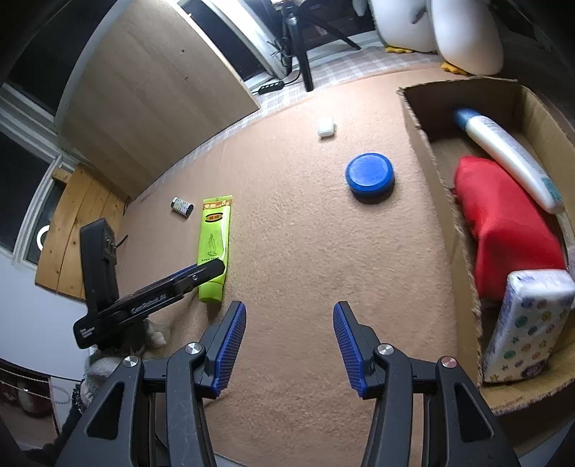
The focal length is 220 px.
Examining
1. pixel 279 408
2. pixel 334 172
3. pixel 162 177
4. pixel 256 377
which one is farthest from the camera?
pixel 162 177

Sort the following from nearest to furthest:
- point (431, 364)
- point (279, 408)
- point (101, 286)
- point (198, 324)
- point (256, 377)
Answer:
point (431, 364)
point (101, 286)
point (279, 408)
point (256, 377)
point (198, 324)

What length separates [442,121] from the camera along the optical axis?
166mm

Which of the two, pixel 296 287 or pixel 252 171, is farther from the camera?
pixel 252 171

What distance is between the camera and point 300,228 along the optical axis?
0.235 metres

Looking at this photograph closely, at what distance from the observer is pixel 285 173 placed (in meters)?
0.275

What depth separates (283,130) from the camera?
1.027ft

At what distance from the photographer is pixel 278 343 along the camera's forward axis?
20.2 cm

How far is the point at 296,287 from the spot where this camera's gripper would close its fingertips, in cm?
8.4

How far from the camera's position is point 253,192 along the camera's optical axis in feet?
0.965

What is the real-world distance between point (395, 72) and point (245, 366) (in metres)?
0.473

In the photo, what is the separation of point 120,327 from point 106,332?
17mm

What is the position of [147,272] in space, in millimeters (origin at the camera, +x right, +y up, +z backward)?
(-294, -48, -392)

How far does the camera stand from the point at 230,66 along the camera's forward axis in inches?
12.21

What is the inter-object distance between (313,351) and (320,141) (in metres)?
0.249

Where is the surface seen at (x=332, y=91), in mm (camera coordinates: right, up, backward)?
(73, 260, -294)

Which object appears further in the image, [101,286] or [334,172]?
[334,172]

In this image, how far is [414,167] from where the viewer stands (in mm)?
189

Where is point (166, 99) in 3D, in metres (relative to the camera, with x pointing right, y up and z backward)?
(-0.271, 0.331, -0.351)

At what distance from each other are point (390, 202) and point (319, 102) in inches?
8.93

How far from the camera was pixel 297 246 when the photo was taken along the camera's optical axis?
229 millimetres

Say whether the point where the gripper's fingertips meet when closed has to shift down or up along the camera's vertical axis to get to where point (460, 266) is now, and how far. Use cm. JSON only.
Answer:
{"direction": "up", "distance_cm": 2.6}

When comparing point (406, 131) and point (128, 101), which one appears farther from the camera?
point (128, 101)

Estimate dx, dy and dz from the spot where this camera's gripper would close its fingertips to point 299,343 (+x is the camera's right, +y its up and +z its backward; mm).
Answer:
(9, -51, -62)

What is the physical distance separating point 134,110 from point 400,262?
0.612m

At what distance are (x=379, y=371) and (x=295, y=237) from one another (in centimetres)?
17.7

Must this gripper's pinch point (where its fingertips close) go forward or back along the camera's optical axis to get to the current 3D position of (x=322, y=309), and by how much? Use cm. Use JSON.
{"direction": "forward", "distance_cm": 6.4}
